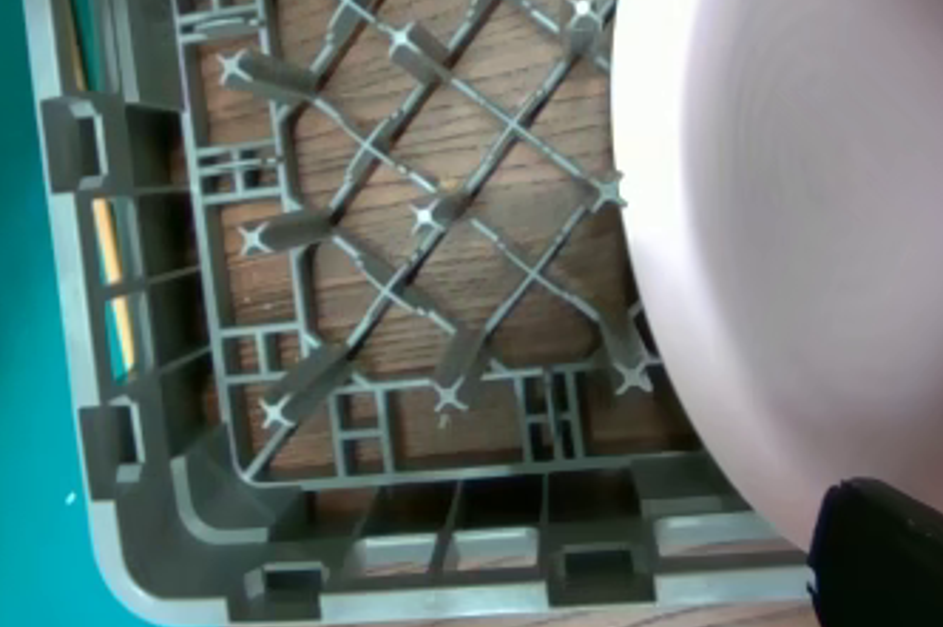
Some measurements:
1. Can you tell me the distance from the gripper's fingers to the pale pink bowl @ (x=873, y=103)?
My estimate: 7 inches.
